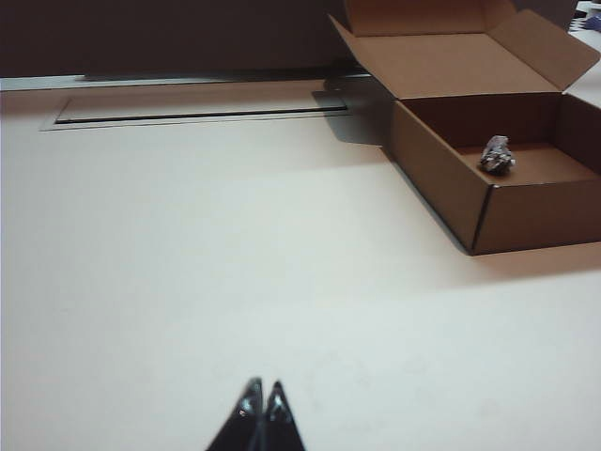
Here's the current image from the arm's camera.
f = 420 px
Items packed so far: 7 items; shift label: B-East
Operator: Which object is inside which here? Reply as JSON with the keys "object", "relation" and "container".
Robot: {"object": "crumpled silvery ball", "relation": "in", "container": "open cardboard box"}
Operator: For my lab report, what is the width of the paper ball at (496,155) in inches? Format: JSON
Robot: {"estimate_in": 1.3}
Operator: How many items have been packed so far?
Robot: 7 items
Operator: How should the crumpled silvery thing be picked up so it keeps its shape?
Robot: Grip it gently, without squeezing.
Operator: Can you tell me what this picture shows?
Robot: An open brown cardboard box with a crumpled silvery ball in it sits on a white surface, with the dark tips of a gripper at the bottom edge.
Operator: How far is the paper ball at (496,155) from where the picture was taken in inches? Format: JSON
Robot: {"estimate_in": 17.3}
